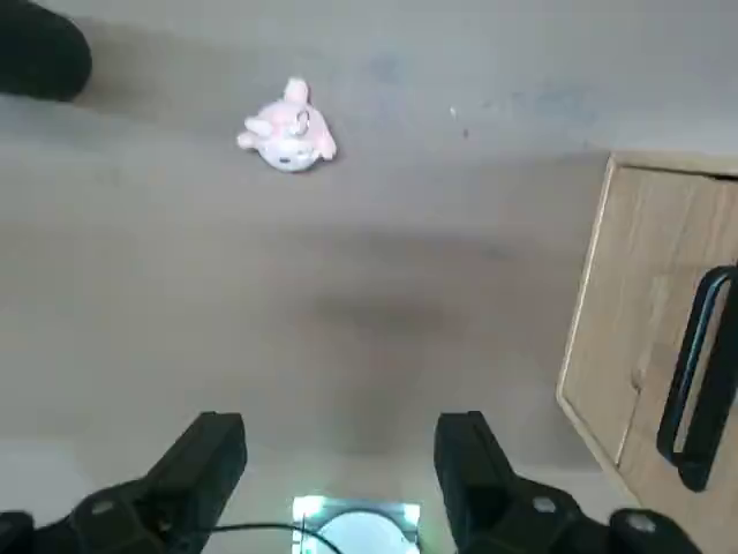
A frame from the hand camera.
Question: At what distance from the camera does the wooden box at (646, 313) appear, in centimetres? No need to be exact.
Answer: Depth: 44 centimetres.

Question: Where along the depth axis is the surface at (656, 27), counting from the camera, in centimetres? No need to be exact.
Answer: 49 centimetres or so.

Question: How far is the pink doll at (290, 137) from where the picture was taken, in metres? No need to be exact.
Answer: I'd say 0.46 metres.

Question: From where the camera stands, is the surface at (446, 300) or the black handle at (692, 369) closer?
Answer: Closer: the black handle at (692, 369)

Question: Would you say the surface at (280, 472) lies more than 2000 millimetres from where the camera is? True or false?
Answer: False

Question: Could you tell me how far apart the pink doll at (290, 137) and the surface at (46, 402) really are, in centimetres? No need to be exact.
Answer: My estimate is 54 centimetres.

